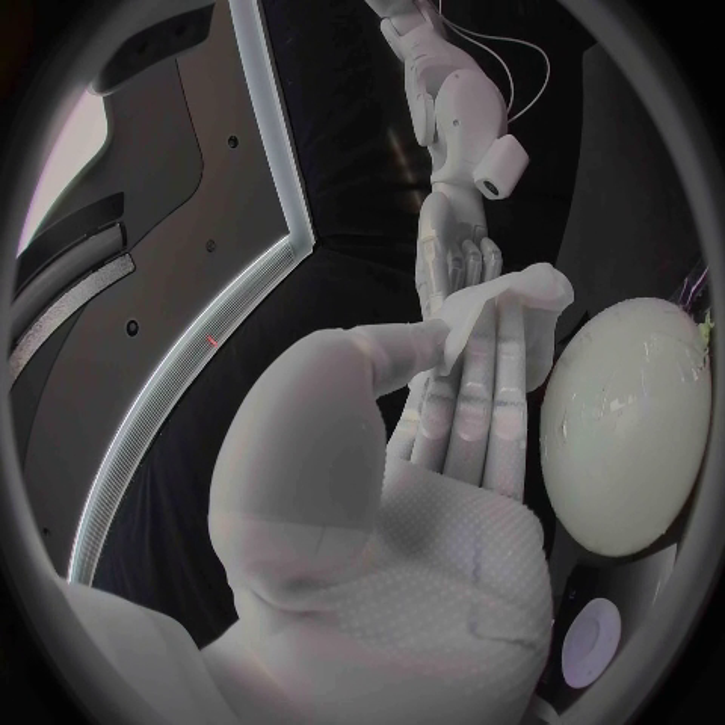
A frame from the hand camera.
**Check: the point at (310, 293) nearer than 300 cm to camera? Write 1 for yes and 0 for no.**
1

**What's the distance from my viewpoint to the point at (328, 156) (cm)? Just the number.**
101.3

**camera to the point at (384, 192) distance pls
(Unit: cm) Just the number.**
97.6

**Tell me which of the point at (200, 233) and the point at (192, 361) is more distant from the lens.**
point at (192, 361)

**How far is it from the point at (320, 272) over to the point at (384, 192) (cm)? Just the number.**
59.8

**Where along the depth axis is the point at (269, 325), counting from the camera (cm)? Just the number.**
120.6

